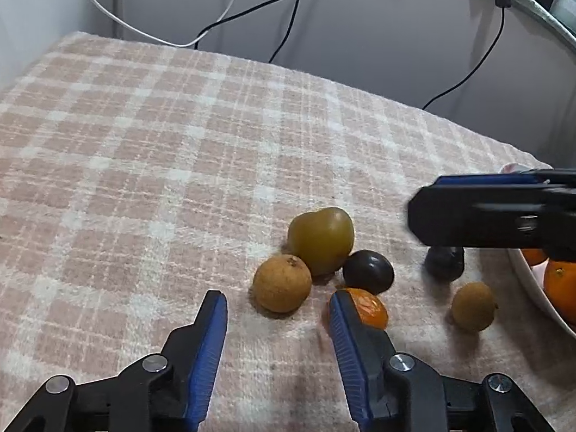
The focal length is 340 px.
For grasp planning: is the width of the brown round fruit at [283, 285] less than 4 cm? yep
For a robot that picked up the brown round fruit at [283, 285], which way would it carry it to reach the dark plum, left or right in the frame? right
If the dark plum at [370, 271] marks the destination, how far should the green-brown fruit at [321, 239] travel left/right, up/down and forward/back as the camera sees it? right: 2.3 cm / down: 1.5 cm / back: 0.0 cm
